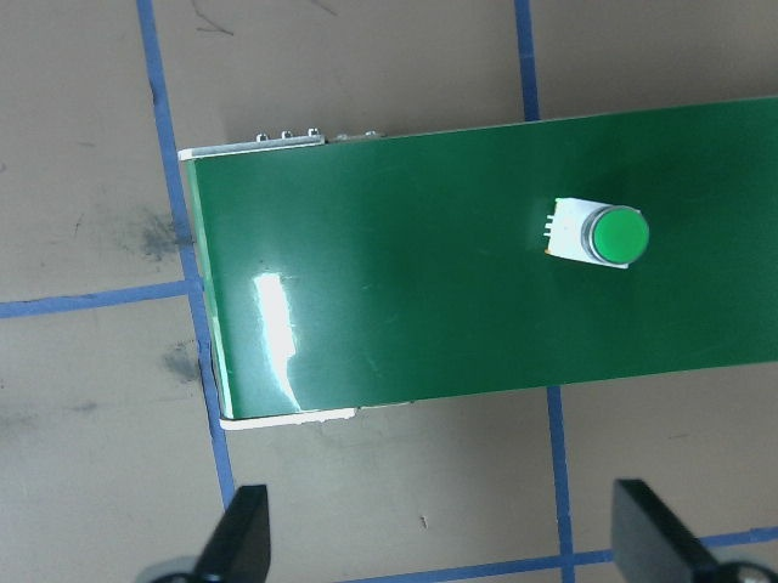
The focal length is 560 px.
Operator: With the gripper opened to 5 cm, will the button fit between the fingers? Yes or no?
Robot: Yes
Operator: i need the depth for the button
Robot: Approximately 26.8 cm.
